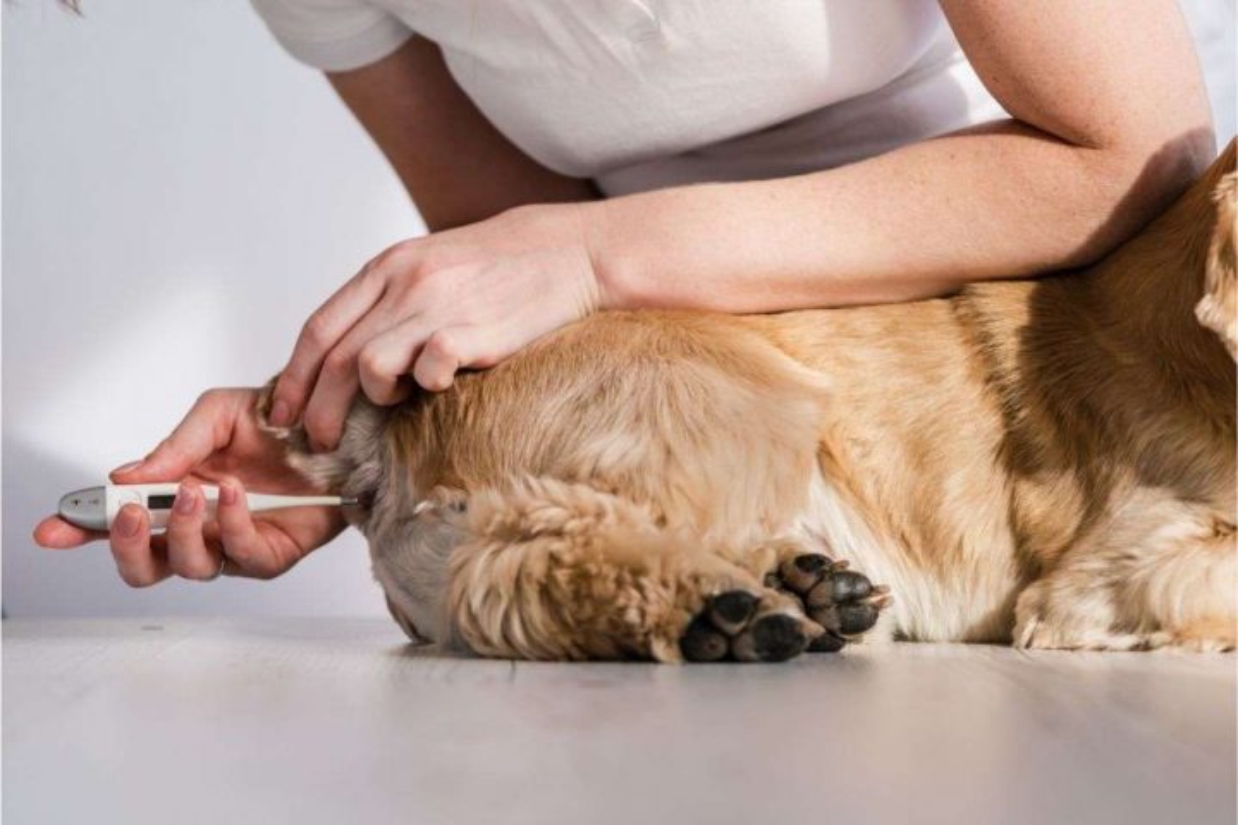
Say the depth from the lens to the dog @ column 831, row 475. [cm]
It's 99.2 cm away.

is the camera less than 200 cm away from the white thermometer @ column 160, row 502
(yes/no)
yes

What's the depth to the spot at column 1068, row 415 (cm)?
98.4 cm or so.

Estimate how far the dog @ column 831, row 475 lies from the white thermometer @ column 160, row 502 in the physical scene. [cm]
It's about 28.8 cm.

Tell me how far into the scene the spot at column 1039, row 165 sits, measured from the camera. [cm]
Estimated at 99.6 cm.

